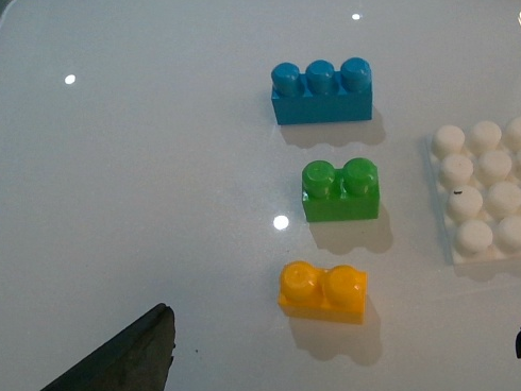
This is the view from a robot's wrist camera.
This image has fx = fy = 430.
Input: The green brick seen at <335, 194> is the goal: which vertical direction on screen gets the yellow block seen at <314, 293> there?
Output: Up
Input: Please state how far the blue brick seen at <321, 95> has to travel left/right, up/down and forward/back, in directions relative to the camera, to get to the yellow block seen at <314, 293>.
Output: 0.8 cm left; 17.0 cm down; 9.3 cm back
